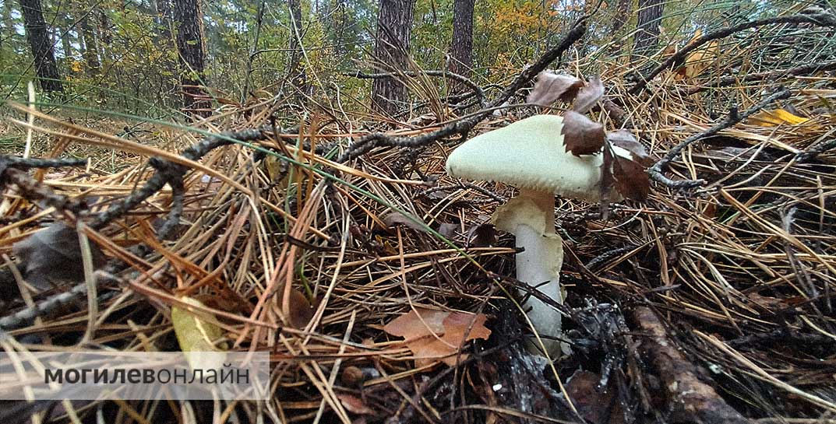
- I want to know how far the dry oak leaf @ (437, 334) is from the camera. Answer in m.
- about 0.183 m
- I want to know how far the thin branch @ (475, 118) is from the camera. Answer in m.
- about 0.227 m
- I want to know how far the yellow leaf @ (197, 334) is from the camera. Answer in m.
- about 0.140 m
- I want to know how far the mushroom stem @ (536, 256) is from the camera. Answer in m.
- about 0.203 m
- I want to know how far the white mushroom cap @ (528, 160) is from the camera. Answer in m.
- about 0.167 m
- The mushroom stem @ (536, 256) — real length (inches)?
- about 2.8 in
